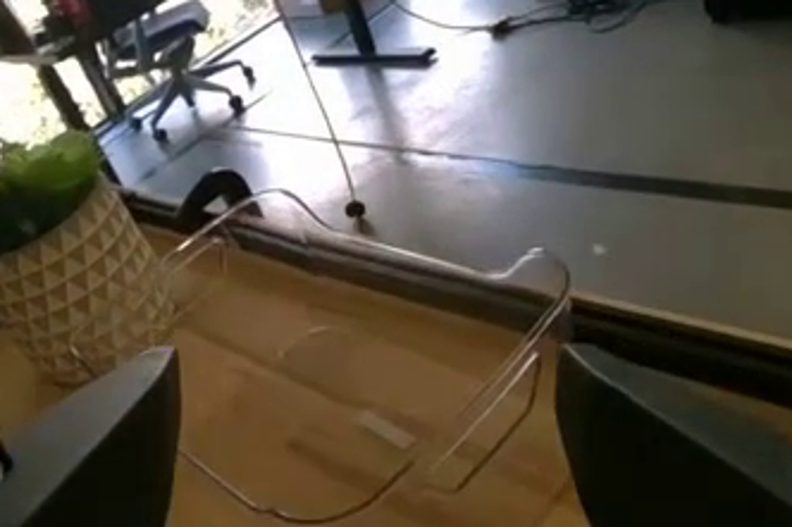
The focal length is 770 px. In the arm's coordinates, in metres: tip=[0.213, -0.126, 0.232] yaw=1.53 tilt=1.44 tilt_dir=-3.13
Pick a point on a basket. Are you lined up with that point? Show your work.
Basket: at (421, 408)
Where the gripper would land if lowered vertically: below the image
Offset right in the image ≈ -0.030 m
Offset up in the image ≈ 0.265 m
Image right, in the arm's axes = (cos(yaw), sin(yaw)) = (cos(1.53), sin(1.53)) = (0.041, 0.999)
Image up, in the arm's axes = (-sin(yaw), cos(yaw)) = (-0.999, 0.041)
Move = offset right · image right + offset up · image up = -0.030 · (0.041, 0.999) + 0.265 · (-0.999, 0.041) = (-0.266, -0.019) m
Target = tip + move = (0.213, -0.126) + (-0.266, -0.019) = (-0.053, -0.145) m
Length of the move = √((-0.266)² + (-0.019)²) = 0.267 m
Lined up (within 0.02 m)? 0.267 ≥ 0.02, so no
